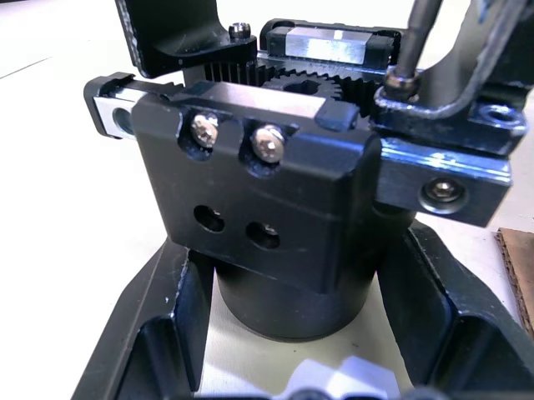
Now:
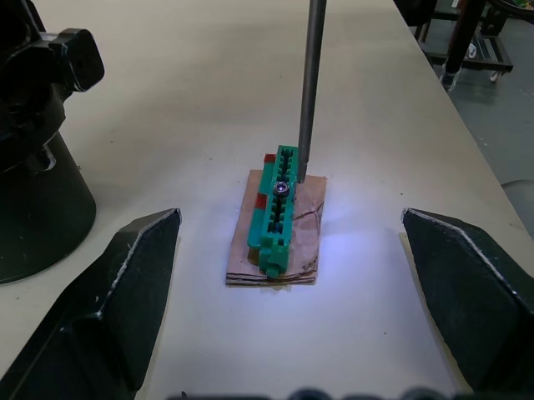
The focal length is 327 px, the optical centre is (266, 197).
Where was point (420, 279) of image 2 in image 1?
on the gripper
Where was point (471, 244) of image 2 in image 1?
on the gripper
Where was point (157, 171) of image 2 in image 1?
hidden
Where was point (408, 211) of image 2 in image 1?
out of view
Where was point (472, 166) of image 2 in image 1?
out of view
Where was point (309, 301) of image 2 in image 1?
out of view
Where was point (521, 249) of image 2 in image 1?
out of view
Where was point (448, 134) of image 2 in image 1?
out of view
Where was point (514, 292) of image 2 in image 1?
on the gripper
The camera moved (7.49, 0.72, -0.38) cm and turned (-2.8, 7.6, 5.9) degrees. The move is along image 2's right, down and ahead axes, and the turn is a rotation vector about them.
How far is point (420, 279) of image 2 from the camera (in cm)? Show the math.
Match in image 1: it moves with the camera, so can't triangulate
Depth by eye ≈ 9.1 cm
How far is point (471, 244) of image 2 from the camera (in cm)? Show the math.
Match in image 1: it moves with the camera, so can't triangulate
Depth by eye ≈ 6.9 cm
